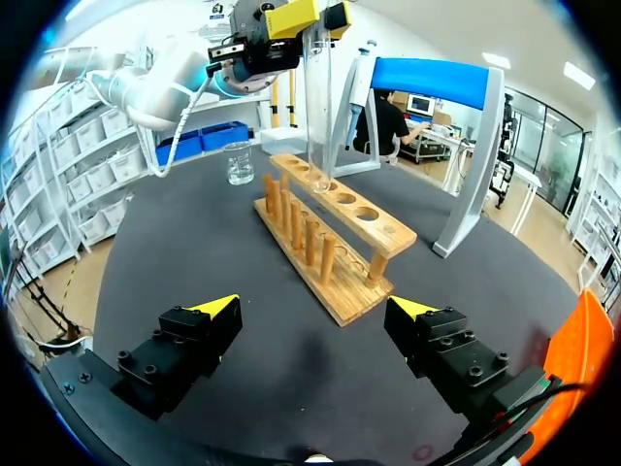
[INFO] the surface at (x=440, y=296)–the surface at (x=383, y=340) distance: 9 centimetres
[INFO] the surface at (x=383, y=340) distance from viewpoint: 16 centimetres
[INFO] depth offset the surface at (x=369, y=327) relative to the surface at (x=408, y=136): -135 centimetres
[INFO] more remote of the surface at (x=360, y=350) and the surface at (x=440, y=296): the surface at (x=440, y=296)
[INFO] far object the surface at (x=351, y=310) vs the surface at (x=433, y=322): the surface at (x=351, y=310)
